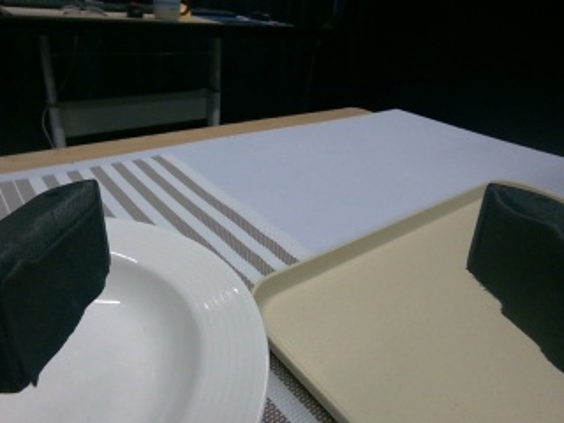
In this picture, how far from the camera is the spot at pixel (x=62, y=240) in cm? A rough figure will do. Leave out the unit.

7

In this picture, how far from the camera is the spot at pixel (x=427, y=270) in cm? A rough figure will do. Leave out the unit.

30

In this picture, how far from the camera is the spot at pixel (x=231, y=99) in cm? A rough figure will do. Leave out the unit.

193

